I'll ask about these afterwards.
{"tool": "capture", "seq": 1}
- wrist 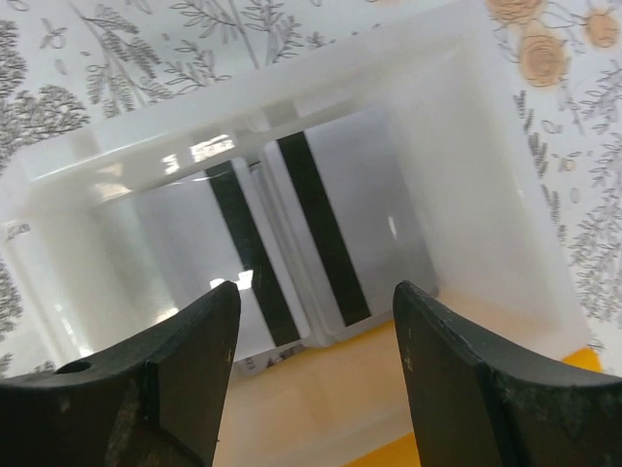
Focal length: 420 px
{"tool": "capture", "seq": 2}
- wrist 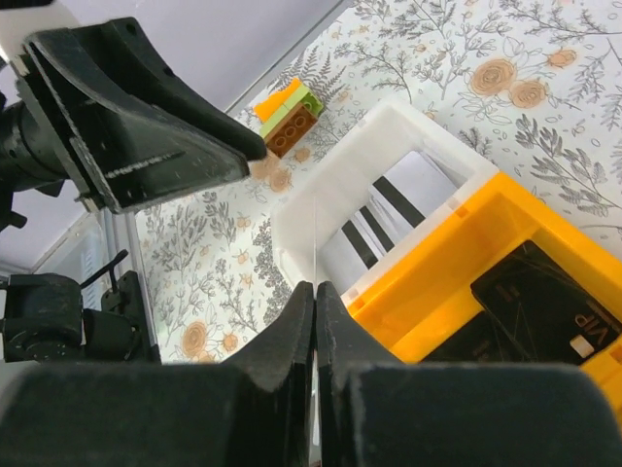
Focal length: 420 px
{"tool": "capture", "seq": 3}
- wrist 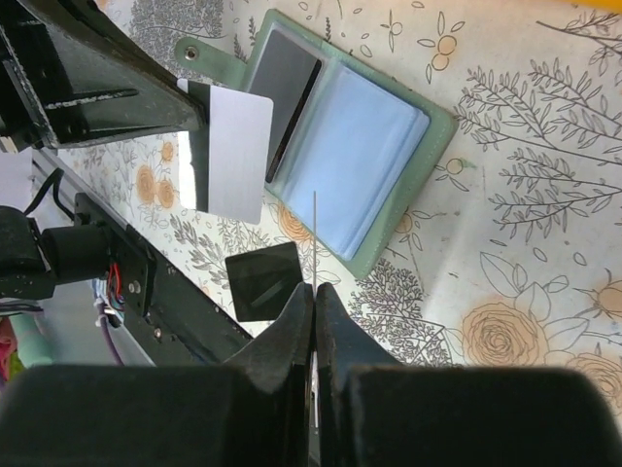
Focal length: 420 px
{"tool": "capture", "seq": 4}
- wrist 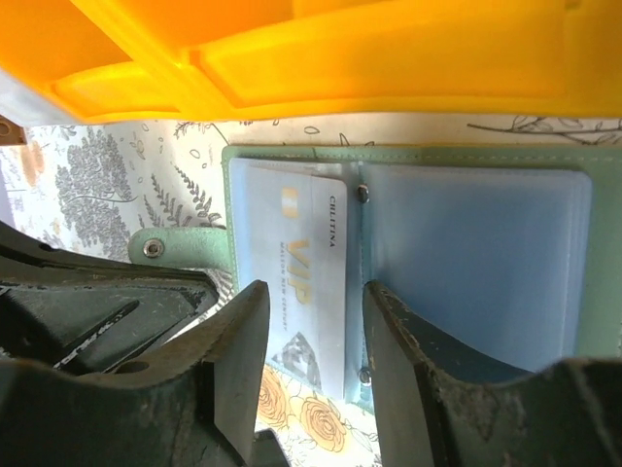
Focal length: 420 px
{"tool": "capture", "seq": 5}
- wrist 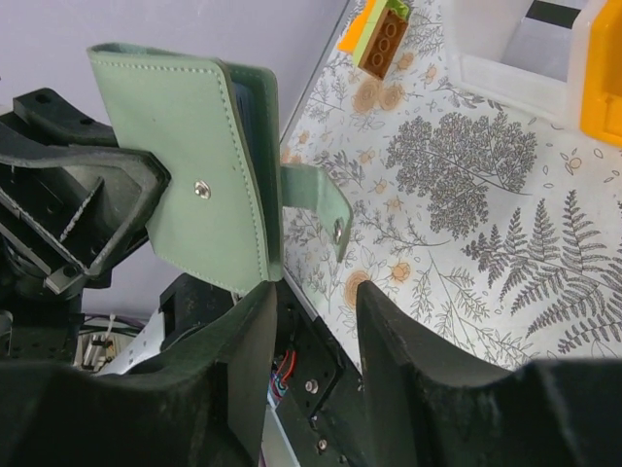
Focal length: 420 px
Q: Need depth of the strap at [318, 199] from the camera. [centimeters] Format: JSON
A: {"answer_cm": 17.9}
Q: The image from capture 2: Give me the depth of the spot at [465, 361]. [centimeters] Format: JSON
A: {"answer_cm": 29.8}
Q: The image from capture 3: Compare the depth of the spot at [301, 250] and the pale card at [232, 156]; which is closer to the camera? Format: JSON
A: {"answer": "pale card at [232, 156]"}
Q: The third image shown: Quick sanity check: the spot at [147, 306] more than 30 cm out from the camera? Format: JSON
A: {"answer": true}
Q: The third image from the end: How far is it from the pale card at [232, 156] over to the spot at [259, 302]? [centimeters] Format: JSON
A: {"answer_cm": 12.4}
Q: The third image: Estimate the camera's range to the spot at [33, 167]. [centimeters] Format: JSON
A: {"answer_cm": 68.1}
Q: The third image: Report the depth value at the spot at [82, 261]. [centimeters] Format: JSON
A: {"answer_cm": 44.6}
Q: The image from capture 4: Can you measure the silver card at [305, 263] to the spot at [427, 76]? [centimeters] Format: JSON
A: {"answer_cm": 9.3}
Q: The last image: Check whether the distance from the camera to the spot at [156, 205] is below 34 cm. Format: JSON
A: {"answer": true}
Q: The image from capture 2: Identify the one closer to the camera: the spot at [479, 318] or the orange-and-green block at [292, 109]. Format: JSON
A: {"answer": "spot at [479, 318]"}
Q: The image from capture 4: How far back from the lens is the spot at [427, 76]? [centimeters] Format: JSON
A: {"answer_cm": 8.5}
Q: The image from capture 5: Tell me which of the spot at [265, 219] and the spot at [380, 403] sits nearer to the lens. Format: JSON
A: {"answer": "spot at [380, 403]"}
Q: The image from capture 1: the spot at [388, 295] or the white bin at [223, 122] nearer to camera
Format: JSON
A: {"answer": "white bin at [223, 122]"}
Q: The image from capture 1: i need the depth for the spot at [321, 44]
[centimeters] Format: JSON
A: {"answer_cm": 19.9}
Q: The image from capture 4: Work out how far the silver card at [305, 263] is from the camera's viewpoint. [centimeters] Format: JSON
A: {"answer_cm": 16.3}
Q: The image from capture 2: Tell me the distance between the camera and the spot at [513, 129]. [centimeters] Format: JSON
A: {"answer_cm": 35.0}
